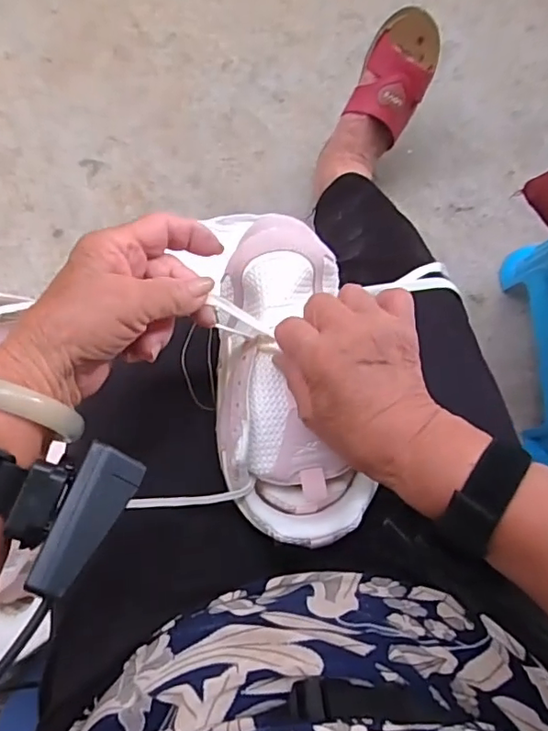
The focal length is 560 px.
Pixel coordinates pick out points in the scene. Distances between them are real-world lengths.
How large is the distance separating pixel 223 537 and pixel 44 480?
161mm

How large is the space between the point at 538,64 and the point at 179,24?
0.538 meters

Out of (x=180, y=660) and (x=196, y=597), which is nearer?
(x=180, y=660)

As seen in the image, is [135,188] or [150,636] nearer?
[150,636]

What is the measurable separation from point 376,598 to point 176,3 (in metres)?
0.896

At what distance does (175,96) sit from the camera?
2.767 feet

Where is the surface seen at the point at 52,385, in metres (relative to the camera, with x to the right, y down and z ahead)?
(-0.105, 0.010, 0.265)

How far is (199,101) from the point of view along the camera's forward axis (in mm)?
838

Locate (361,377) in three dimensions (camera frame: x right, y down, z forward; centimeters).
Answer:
(4.7, 0.6, 30.2)

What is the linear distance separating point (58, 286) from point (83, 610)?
21.4 cm

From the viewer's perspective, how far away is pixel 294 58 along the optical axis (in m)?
0.825

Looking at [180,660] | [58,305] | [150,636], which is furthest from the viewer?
[150,636]

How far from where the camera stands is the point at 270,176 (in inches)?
32.06

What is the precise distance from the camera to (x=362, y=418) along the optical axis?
0.297 metres

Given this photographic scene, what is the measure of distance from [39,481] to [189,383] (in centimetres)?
15.7

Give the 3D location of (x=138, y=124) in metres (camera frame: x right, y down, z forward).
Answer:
(-0.203, -0.362, 0.837)

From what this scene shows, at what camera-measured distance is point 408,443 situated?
291 mm

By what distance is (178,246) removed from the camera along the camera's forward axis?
326 millimetres

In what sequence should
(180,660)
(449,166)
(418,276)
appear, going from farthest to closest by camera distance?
(449,166), (418,276), (180,660)

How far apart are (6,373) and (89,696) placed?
0.213m

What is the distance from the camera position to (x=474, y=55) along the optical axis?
80.2cm

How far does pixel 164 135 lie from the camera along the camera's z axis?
83.4 cm

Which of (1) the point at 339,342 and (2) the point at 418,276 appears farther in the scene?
(2) the point at 418,276
